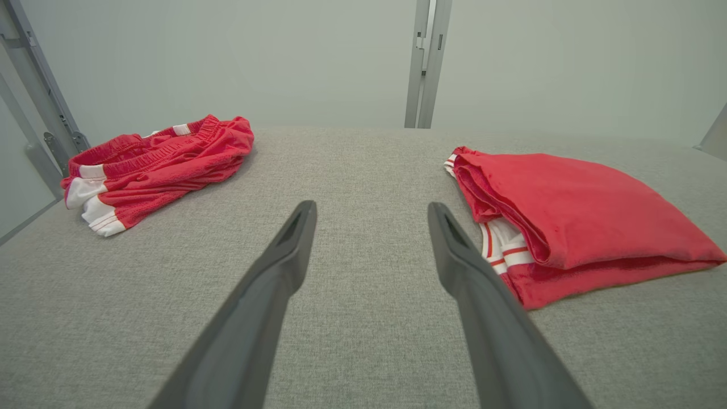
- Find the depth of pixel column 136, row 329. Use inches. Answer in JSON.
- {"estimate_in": 7.3}
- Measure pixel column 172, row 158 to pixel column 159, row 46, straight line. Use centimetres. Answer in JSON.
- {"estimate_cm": 62.4}
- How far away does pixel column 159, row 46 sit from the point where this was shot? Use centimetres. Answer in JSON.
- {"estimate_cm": 69.5}
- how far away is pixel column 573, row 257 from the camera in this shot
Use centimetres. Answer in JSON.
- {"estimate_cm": 20.4}
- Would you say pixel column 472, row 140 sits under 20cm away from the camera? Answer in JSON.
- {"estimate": false}
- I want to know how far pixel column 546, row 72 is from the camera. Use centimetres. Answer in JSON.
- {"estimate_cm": 73.7}
